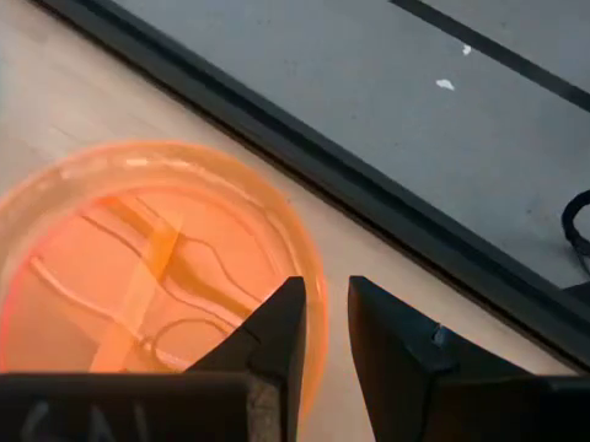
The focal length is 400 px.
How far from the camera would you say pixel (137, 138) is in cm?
Around 19.9 centimeters.

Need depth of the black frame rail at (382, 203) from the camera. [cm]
Its depth is about 18.3 centimeters.

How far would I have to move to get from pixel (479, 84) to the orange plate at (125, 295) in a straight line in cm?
That's roughly 86.9 centimeters.

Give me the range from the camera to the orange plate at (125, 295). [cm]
It's roughly 17.2 centimeters from the lens.

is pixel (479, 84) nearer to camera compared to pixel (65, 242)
No

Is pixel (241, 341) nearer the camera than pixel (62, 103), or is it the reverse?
pixel (241, 341)

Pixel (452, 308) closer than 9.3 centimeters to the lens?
No

